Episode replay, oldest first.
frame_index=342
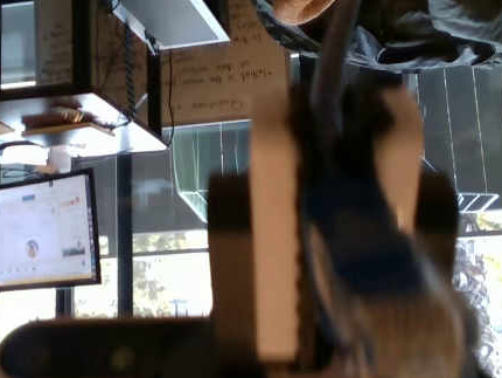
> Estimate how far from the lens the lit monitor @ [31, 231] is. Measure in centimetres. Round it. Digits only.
193
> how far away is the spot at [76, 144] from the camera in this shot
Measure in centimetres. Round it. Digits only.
203
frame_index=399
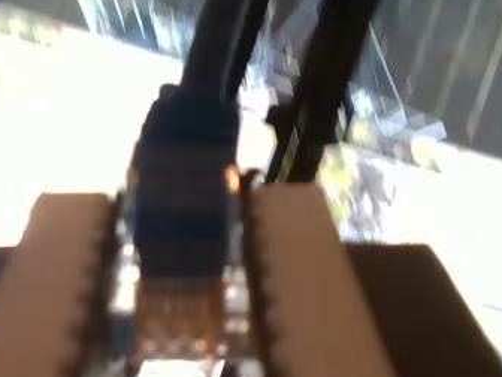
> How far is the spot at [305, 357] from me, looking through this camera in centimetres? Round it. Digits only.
8
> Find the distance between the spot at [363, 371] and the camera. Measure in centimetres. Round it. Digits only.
8
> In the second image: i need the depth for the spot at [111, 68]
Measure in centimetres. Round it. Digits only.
291
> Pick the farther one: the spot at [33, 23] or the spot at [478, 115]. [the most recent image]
spot at [478, 115]
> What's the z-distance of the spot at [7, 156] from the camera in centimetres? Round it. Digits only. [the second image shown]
293
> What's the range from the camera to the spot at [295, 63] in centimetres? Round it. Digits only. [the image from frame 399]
275
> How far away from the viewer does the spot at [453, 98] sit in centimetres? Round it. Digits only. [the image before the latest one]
311
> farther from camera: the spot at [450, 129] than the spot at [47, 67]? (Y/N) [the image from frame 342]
Y
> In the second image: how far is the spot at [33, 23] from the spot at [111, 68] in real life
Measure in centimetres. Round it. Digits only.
28
